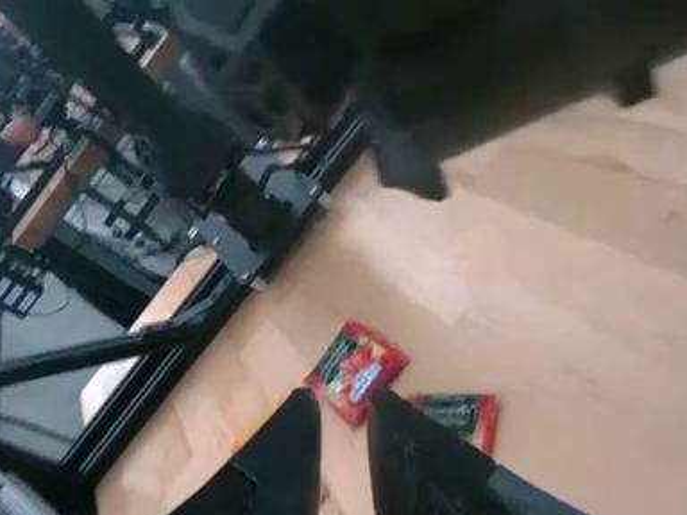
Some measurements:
L/R offset to the red sachet at pixel (362, 363) ... right by 3.6 cm
measured depth of the red sachet at pixel (362, 363) ... 43.6 cm
